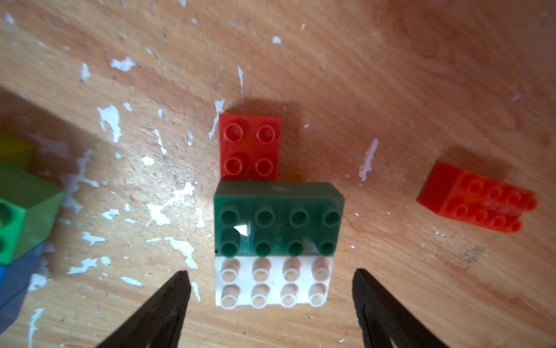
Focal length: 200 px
I need the length of the dark green brick at (290, 214). Approximately 0.061 meters.
Depth of the dark green brick at (290, 214) from the viewer? It's 0.091 meters away.
